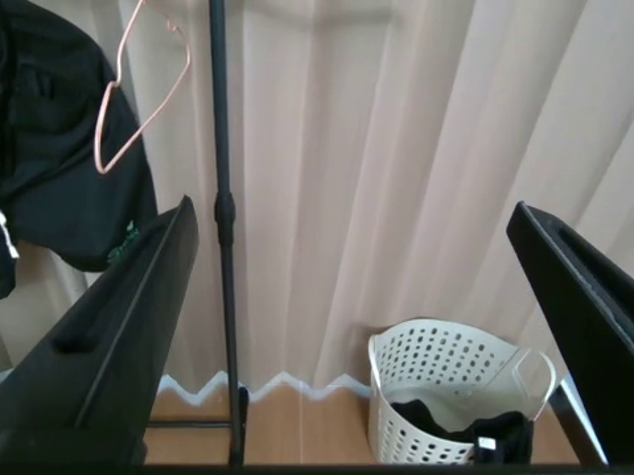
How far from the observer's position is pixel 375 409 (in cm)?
109.0

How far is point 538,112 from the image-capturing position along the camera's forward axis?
79.3 cm

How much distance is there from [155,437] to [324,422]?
1.578 ft

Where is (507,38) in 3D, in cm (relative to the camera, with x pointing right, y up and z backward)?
(32.3, 33.6, -70.5)

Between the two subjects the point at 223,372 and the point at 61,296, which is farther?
the point at 223,372

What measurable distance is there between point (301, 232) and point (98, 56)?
533 mm

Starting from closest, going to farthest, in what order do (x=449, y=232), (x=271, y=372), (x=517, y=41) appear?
(x=517, y=41)
(x=449, y=232)
(x=271, y=372)

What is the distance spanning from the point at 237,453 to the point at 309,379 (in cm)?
29.6

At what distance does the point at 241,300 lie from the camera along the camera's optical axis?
1048 millimetres

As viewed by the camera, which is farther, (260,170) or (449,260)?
(449,260)

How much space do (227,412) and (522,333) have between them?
897 mm

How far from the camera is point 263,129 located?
78.5 centimetres

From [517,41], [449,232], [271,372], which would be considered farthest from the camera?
[271,372]

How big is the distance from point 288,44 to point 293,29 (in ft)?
0.080

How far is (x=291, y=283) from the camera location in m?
1.115

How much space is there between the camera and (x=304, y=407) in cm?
128.8

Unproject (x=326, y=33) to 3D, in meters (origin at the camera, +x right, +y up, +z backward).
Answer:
(0.018, 0.342, -0.707)

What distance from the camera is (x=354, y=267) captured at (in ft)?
3.342

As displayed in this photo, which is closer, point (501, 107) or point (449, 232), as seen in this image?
point (501, 107)

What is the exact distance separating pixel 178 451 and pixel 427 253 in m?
0.855

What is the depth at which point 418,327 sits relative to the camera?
1.179m

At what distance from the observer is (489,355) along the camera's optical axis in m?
1.196

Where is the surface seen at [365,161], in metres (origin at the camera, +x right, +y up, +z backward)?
(0.096, 0.149, -0.835)
